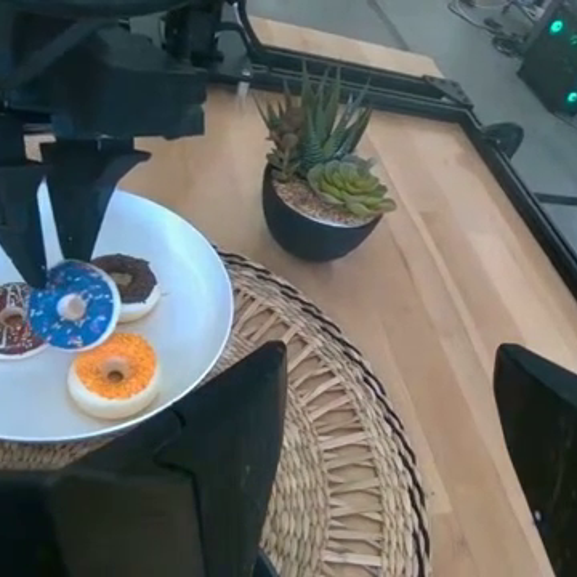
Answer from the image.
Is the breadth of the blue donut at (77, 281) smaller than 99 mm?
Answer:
Yes.
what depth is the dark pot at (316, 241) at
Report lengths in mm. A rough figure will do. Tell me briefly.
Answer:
It's 414 mm away.
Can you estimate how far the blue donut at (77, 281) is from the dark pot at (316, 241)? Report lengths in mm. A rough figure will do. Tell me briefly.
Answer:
Somewhere around 180 mm.
